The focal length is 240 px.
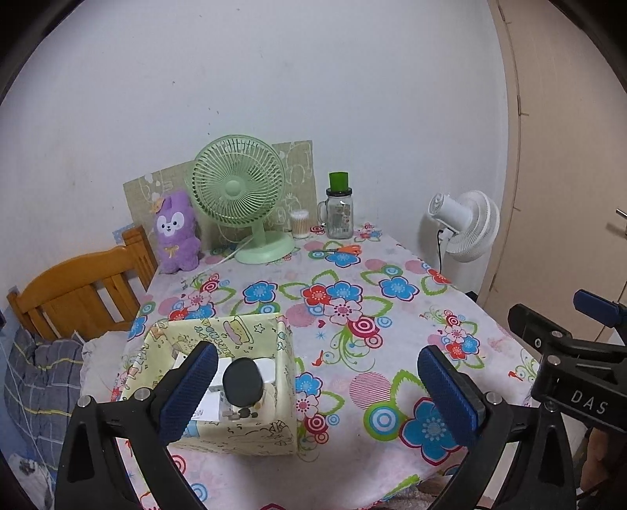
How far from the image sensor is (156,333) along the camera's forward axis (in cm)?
28.3

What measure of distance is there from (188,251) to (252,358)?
41.5cm

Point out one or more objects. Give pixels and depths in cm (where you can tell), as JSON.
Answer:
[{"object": "wooden chair", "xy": [82, 290]}, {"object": "green desk fan", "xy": [239, 196], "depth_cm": 47.3}, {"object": "pale yellow patterned box", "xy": [251, 439], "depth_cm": 18.1}, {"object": "cotton swab jar", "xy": [300, 224], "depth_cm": 70.2}, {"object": "black cap", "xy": [242, 383], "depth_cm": 26.8}, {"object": "purple plush", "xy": [176, 235], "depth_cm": 57.0}]

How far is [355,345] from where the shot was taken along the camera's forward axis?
36.8cm

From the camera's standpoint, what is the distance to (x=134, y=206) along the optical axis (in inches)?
22.26

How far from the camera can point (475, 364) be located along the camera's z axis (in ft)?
0.974

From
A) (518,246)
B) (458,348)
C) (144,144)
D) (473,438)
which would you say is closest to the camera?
(473,438)

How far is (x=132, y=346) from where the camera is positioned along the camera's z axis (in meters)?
0.375

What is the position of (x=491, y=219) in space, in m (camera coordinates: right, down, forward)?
(0.607, -0.192, 0.659)

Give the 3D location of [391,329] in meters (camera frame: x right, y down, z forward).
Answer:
(0.127, 0.092, 0.388)

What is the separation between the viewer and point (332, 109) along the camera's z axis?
615mm

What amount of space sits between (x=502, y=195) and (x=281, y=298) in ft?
4.217

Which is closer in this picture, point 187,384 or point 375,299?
point 187,384

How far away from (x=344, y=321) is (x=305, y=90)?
0.645m

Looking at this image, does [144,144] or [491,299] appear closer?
[144,144]

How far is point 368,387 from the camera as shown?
0.983ft

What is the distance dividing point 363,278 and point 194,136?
0.601 meters

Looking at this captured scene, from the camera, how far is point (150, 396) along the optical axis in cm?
6.3
